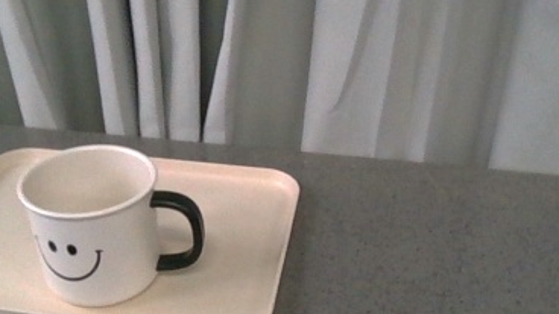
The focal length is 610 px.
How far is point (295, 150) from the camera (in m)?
0.638
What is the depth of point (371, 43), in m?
0.545
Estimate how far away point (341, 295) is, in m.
0.451
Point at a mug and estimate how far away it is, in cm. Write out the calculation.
Location: (88, 197)
Edge pixels: (90, 146), (138, 293)
Size in the image = √((138 − 90)² + (293 − 146)²) = 155 px
Physical size ≈ 11.5 cm
Depth = focal length × physical size ÷ size in the image = 610 × 11.5 ÷ 155 = 45.3 cm
